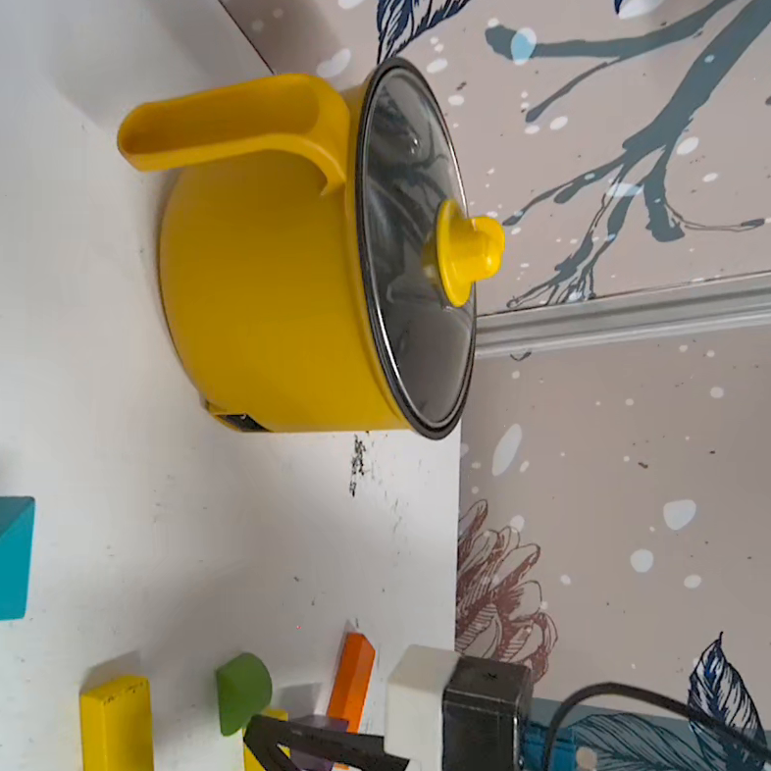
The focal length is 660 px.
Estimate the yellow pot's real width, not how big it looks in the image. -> 6.6in.
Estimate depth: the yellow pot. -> 11.0in.
